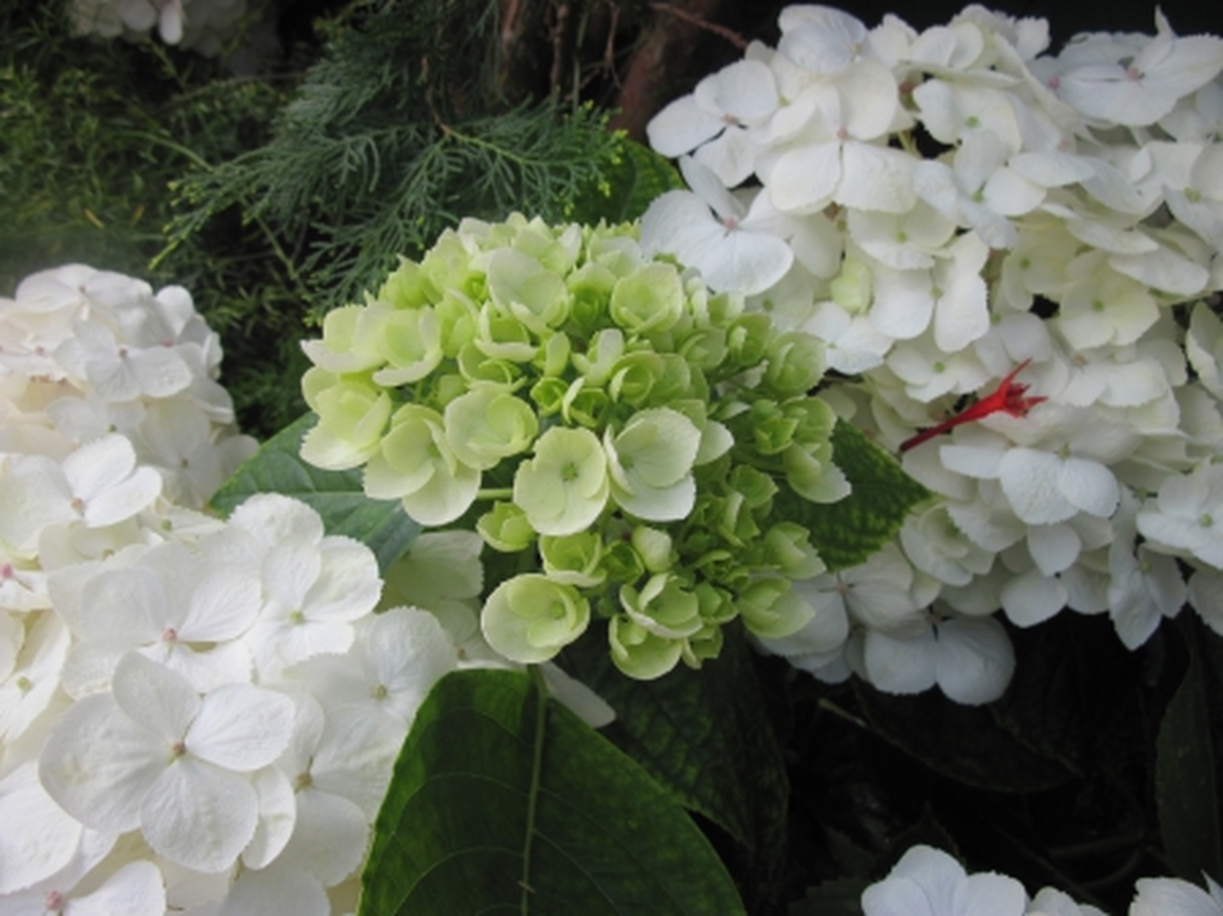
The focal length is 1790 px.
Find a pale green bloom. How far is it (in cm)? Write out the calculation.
Pixel: (422, 468)
Edges: (392, 417), (455, 517)
Span in the image = √((455 - 392)² + (517 - 417)²) = 118 px
True span ≈ 2.5 cm
Depth = focal length × true span / span in the image = 1790 × 2.5 / 118 = 37.9 cm
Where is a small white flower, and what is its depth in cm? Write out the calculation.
Pixel: (167, 762)
Edges: (42, 756), (270, 762)
Span in the image = √((270 - 42)² + (762 - 756)²) = 228 px
True span ≈ 4.4 cm
Depth = focal length × true span / span in the image = 1790 × 4.4 / 228 = 34.5 cm
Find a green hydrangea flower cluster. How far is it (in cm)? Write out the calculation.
Pixel: (585, 433)
Edges: (341, 308), (819, 564)
Span in the image = √((819 - 341)² + (564 - 308)²) = 542 px
True span ≈ 11.2 cm
Depth = focal length × true span / span in the image = 1790 × 11.2 / 542 = 37.0 cm
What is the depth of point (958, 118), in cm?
47.5
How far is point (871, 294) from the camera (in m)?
0.478
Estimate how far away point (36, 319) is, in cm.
47.7
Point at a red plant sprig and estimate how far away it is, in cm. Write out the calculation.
Pixel: (985, 406)
Edges: (900, 447), (1028, 387)
Span in the image = √((1028 - 900)² + (447 - 387)²) = 141 px
True span ≈ 3.6 cm
Depth = focal length × true span / span in the image = 1790 × 3.6 / 141 = 45.7 cm
